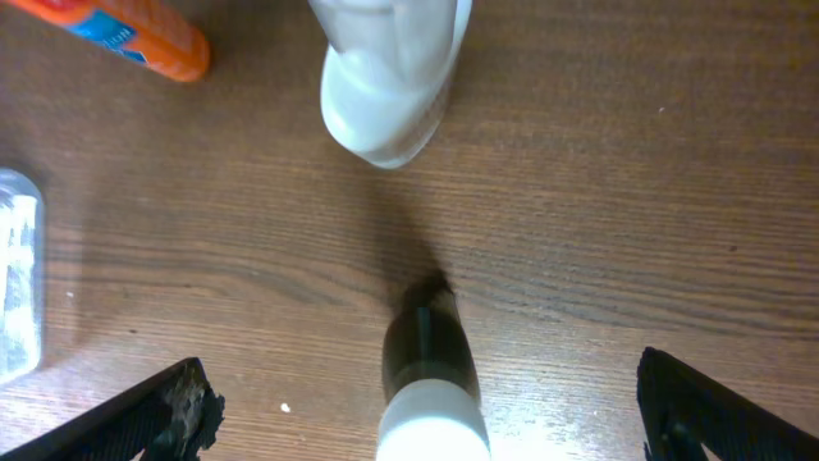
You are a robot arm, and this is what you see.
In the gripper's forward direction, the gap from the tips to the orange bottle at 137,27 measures 10.3 cm.
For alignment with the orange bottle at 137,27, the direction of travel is left.
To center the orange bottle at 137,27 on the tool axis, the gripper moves 10.3 cm left and 7.6 cm up.
